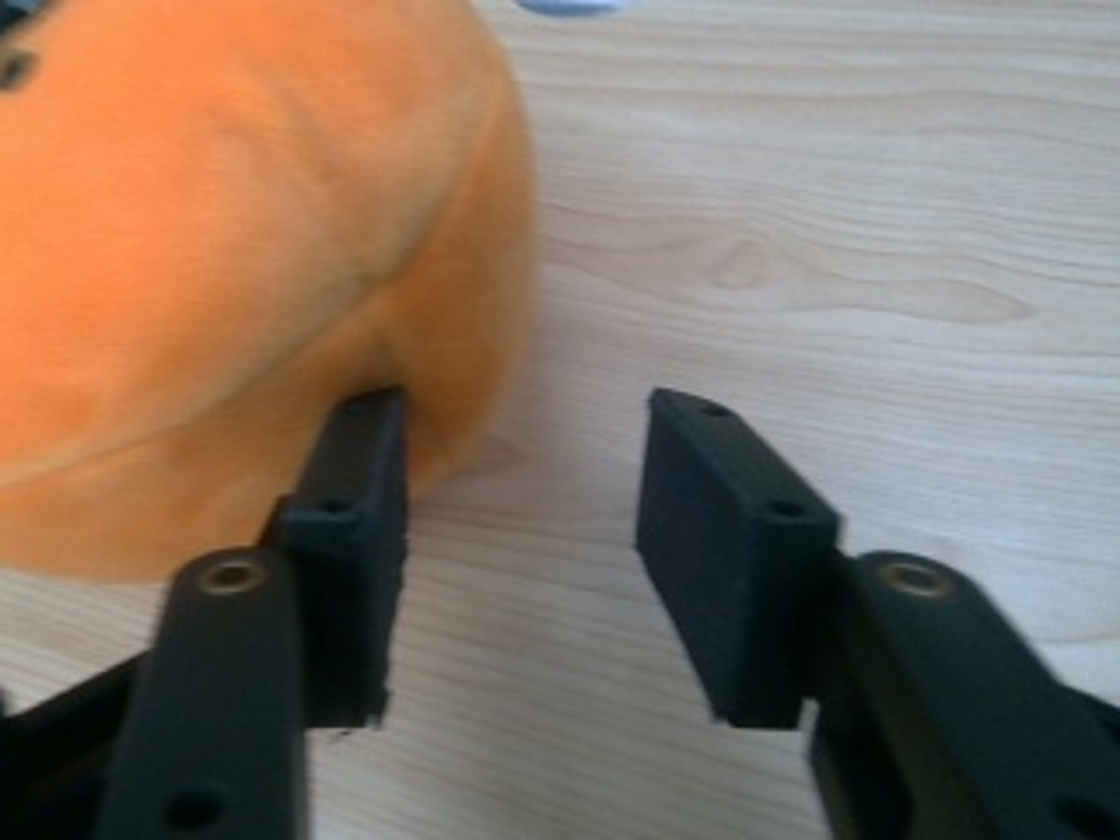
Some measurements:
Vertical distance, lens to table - 150 millimeters.
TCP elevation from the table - 47 millimeters.
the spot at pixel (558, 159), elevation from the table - 0 millimeters.
